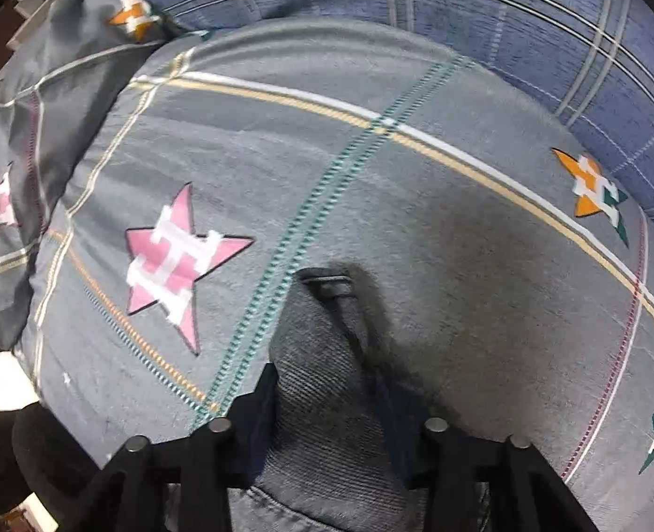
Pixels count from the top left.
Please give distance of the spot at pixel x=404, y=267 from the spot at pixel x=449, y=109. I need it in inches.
Around 4.2 inches
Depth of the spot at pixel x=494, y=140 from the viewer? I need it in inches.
Around 5.5 inches
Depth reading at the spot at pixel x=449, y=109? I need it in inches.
Around 5.8 inches
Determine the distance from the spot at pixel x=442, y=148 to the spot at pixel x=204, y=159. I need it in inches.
Around 5.9 inches
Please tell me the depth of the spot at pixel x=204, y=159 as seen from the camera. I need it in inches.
Around 6.8 inches
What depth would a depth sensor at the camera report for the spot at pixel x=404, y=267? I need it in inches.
Around 5.3 inches
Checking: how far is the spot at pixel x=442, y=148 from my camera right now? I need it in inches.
Around 5.7 inches
